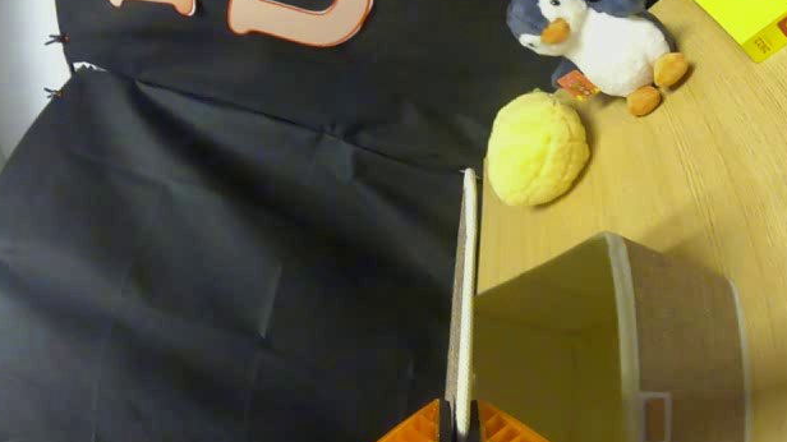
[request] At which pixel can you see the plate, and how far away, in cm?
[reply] Not in frame
[request] At which pixel can you see the plush penguin, and how far away, in cm?
[reply] (604,44), 42.3cm
[request] Looking at the picture, what's the actual width of the yellow bun-shaped toy? Measure in cm.
[reply] 14.0
[request] Point to a wooden table, then give the depth in cm.
[reply] (772,153), 30.1cm
